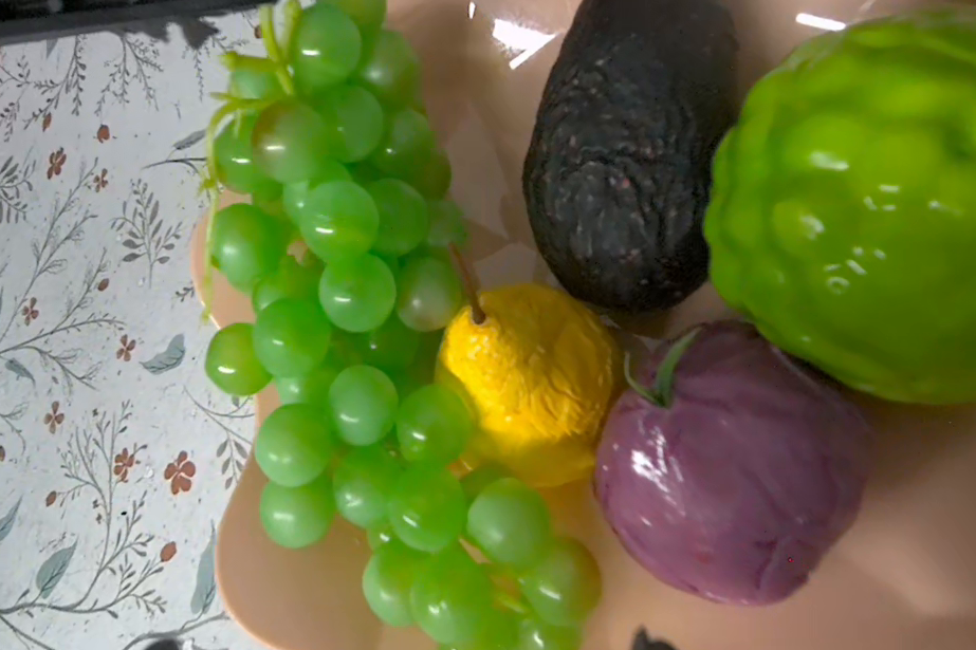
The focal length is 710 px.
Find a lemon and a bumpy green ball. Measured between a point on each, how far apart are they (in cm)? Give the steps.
Lemon: at (530, 372), depth ≈ 16.8 cm
Bumpy green ball: at (937, 208), depth ≈ 11.2 cm
Difference across the image ≈ 6.4 cm
Depth difference = 16.8 - 11.2 = 5.6 cm
Total distance = √(difference across the image² + depth difference²) = √(6.4² + 5.6²) = 8.5 cm
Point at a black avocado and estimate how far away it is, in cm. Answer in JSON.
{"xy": [630, 129], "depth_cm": 17.2}
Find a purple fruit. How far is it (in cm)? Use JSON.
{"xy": [729, 469], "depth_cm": 13.8}
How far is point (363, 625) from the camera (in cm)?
18.5
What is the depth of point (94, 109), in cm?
39.0
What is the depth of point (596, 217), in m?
0.176
